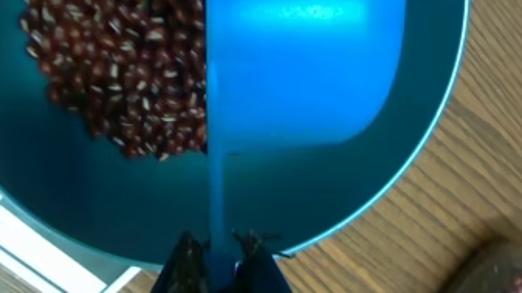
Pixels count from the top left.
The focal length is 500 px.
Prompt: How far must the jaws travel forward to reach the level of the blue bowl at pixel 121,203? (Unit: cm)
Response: 7.4 centimeters.

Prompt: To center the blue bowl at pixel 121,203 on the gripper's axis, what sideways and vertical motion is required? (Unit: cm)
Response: Left 4.1 centimeters and down 4.3 centimeters.

